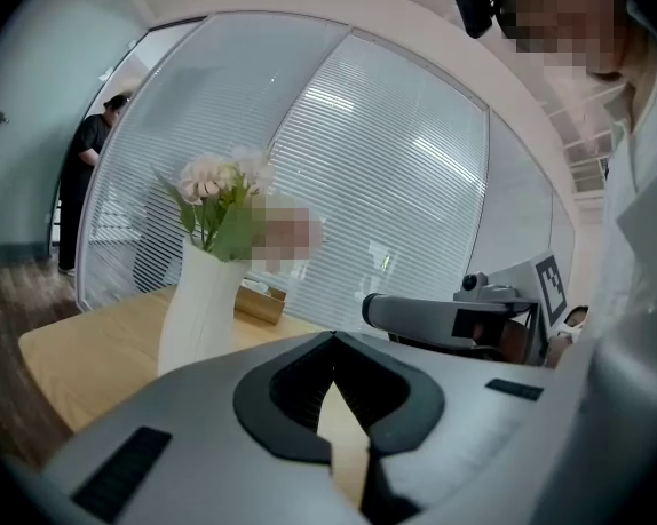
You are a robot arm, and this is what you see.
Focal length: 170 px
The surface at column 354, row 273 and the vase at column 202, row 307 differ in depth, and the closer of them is the vase at column 202, row 307.
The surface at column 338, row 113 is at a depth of 60.4 cm.
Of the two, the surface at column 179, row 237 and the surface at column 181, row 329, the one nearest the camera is the surface at column 181, row 329.
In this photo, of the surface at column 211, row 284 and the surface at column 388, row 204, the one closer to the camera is the surface at column 211, row 284.
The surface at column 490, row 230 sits 75.0 cm from the camera.
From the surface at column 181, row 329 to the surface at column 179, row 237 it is 68.6 cm.
